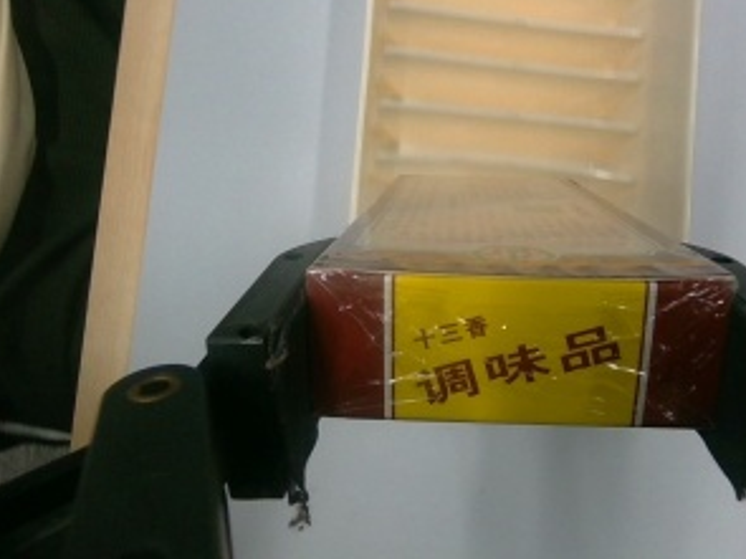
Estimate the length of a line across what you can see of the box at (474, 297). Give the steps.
True size ≈ 5.9 cm
Endpoints: (306, 292), (728, 306)
Apparent size = √((728 − 306)² + (306 − 292)²) = 422 px
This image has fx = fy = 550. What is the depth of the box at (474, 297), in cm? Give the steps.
Depth = focal length × true size / apparent size = 550 × 5.9 / 422 = 7.7 cm
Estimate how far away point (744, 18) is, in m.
0.332
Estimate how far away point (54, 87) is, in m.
0.332
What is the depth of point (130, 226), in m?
0.307
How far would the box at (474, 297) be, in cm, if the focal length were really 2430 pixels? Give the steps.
Depth = focal length × true size / apparent size = 2430 × 5.9 / 422 = 34.0 cm
